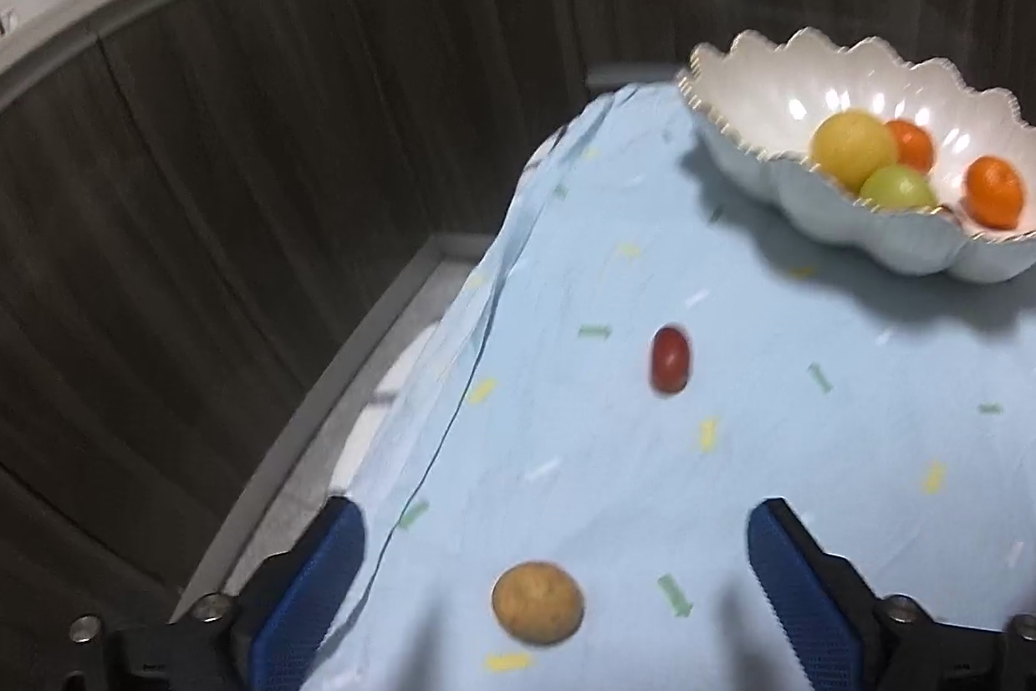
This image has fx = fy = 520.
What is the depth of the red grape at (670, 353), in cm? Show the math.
Actual size ≈ 2.9 cm
Edge pixels: (670, 325), (670, 394)
Apparent size = 394 - 325 = 69 px
Depth = focal length * actual size / apparent size = 520 * 2.9 / 69 = 21.9 cm
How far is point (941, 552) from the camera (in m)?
0.137
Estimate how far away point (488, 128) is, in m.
0.807
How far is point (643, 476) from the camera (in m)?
0.182
